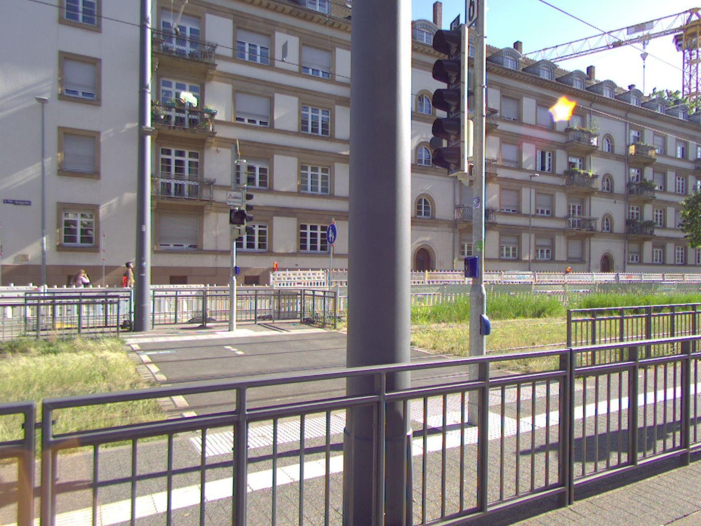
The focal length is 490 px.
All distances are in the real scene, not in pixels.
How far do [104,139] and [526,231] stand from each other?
89.8ft

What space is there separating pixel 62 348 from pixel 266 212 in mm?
17225

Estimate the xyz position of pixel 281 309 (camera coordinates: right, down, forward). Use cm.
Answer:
(-202, 131, 1426)

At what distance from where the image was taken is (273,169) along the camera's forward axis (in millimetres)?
25992

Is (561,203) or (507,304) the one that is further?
(561,203)

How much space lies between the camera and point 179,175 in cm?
2294

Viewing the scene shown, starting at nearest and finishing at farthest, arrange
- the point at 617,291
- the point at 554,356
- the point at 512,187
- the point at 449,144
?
the point at 449,144 < the point at 554,356 < the point at 617,291 < the point at 512,187

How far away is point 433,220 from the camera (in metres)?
31.1

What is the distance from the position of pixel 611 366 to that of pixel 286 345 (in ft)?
18.6

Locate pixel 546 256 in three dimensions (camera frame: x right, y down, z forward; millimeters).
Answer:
(14713, -455, 36377)

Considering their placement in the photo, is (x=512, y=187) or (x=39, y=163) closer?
(x=39, y=163)

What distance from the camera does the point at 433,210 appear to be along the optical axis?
31192 millimetres

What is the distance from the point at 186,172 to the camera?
23.0 meters

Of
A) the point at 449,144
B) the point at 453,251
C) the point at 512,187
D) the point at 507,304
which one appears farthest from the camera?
the point at 512,187

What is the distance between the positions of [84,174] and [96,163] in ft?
2.33

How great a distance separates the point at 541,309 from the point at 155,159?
1818 cm

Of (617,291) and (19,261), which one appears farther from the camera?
(19,261)

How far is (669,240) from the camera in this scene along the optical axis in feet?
146

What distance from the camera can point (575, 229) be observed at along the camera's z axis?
37.9 metres

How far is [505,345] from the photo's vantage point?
950 cm

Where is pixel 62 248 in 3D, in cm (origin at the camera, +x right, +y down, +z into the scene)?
(-1251, -60, 2132)

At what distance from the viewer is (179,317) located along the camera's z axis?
15100 mm

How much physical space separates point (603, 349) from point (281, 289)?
854cm
